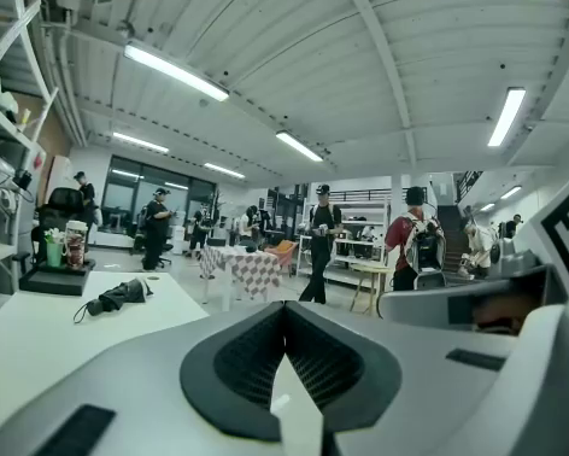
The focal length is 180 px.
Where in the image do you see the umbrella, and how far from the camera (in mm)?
[119, 294], 418 mm

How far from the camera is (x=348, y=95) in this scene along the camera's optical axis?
195.7cm

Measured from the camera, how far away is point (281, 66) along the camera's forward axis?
1.617 metres

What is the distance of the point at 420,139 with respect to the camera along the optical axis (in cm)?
254.0

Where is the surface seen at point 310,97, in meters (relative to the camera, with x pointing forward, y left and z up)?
(2.088, -0.359, 1.758)

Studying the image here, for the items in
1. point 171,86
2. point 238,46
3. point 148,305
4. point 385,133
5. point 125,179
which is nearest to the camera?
point 148,305

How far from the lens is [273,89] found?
200.8 cm

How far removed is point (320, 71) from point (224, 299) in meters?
2.672

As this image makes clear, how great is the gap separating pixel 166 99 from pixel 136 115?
1004mm

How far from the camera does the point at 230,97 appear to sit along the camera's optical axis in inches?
80.80

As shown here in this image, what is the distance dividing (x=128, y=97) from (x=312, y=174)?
4.443m

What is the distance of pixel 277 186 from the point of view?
5168 mm

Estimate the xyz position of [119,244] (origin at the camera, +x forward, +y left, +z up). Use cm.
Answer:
(379.7, 428.9, -51.2)

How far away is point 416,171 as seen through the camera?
333.9cm

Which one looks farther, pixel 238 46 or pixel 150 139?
pixel 150 139

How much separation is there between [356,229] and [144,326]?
4.230 metres

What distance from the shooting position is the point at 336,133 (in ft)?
9.497

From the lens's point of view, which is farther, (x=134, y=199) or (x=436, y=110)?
(x=134, y=199)
